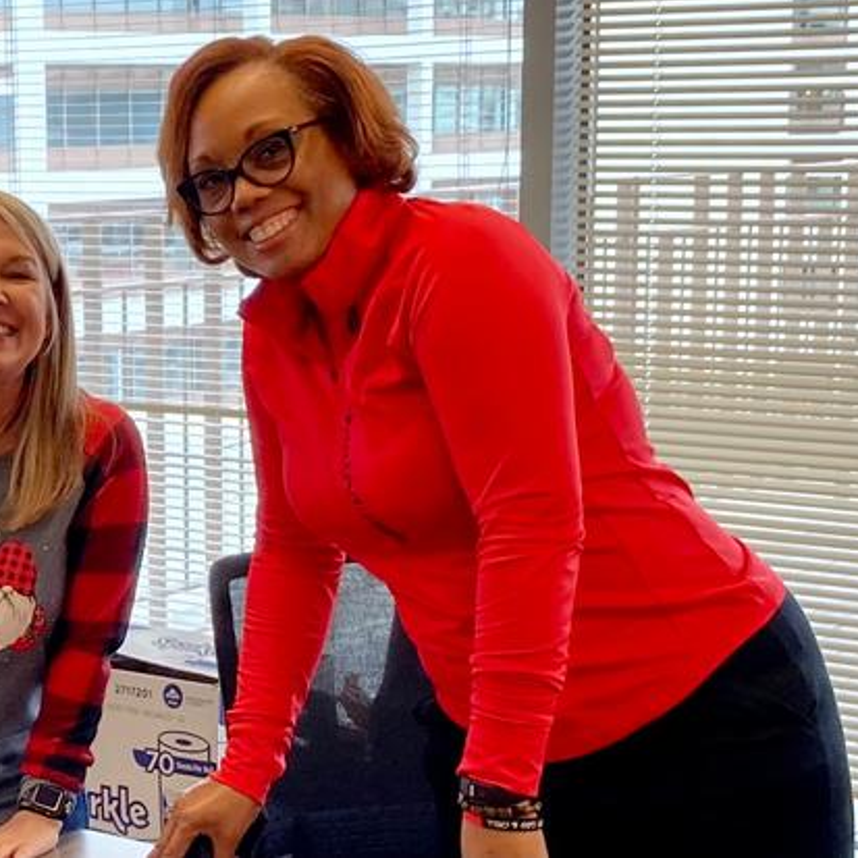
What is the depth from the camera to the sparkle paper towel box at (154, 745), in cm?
266.4
